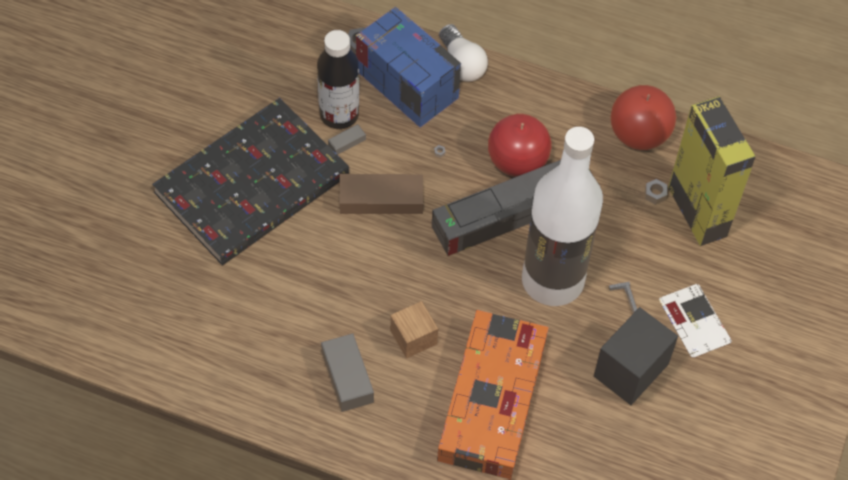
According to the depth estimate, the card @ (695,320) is 2.0 m from the camera.
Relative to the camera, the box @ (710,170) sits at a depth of 2.0 m.
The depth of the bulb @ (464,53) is 2.1 m.
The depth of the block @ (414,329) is 1.9 m.
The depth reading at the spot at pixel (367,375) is 1.9 m.
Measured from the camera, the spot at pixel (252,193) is 2.1 m away.
